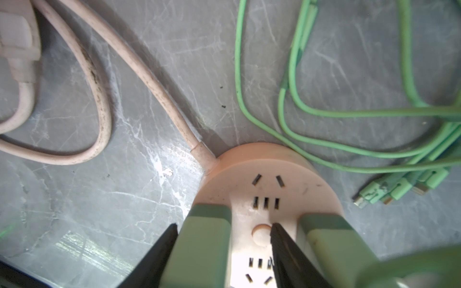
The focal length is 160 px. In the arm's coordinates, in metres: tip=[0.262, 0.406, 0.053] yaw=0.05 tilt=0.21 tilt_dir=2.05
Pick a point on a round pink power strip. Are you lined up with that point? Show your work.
Round pink power strip: at (269, 179)
Spot straight below the gripper: (227, 221)
Offset right in the image ≈ 0.024 m
Offset up in the image ≈ 0.029 m
Image right, in the arm's axes = (cos(yaw), sin(yaw)) = (cos(0.05), sin(0.05)) = (0.999, 0.050)
Image up, in the arm's axes = (-sin(yaw), cos(yaw)) = (-0.050, 0.999)
Move = offset right × image right + offset up × image up = 0.024 × (0.999, 0.050) + 0.029 × (-0.050, 0.999) = (0.023, 0.030) m
New position = tip + move = (0.262, 0.406) + (0.023, 0.030) = (0.285, 0.436) m
Length of the move = √(0.023² + 0.030²) = 0.038 m
Lined up (within 0.02 m)? 0.038 ≥ 0.02, so no
